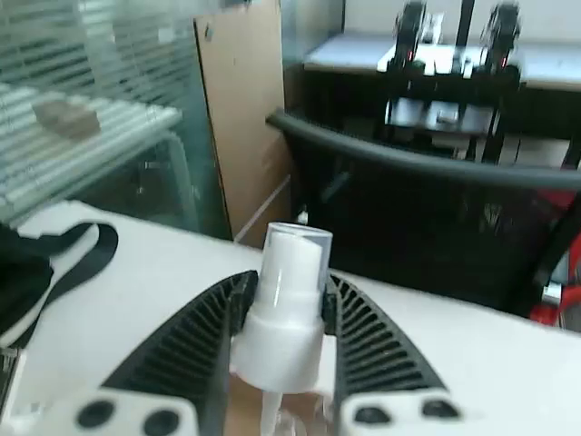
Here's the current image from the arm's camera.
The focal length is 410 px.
Prompt: Where in the image do you see a dark chair, and how far from the camera (in mm)? It may not be in the frame, in which case answer "n/a".
Response: (x=426, y=210), 731 mm

Prompt: Where in the image do you see a brown board, and how far from the camera (in mm)? It may not be in the frame, in which case answer "n/a".
Response: (x=241, y=109), 1193 mm

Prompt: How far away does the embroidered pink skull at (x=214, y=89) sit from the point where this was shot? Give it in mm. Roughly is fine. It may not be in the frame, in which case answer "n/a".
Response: n/a

